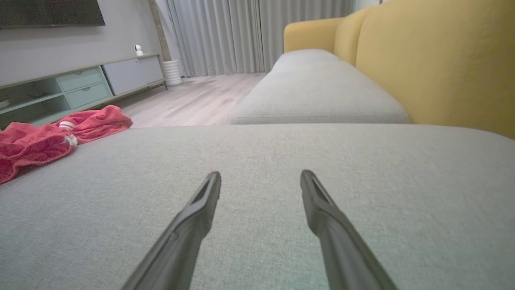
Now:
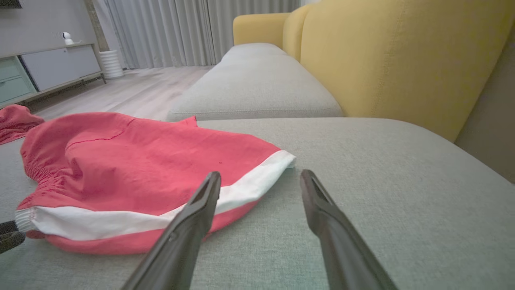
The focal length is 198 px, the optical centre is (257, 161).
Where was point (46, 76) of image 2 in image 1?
[121, 83]
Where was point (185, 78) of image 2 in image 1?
[236, 85]
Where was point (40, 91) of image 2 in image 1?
[115, 95]
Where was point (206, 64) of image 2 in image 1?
[255, 71]
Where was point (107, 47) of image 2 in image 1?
[169, 57]
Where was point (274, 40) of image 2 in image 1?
[325, 46]
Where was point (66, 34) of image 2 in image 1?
[137, 46]
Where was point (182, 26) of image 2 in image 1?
[235, 36]
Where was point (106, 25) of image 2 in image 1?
[170, 38]
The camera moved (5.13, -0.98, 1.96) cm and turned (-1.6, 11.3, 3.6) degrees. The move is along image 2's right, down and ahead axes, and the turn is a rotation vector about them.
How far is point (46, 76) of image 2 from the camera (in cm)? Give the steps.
In image 1: (121, 83)
Lens distortion: too large to triangulate
Estimated depth ≈ 178.9 cm
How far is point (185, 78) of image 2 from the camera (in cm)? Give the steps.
In image 1: (236, 85)
Lens distortion: small
With the camera's turn undone = (236, 85) rotated by (1.6, -11.3, -3.6) degrees = (189, 78)
Disparity in x = 189 − 185 = 4 px, too small to triangulate
Estimated depth ≈ 260.9 cm
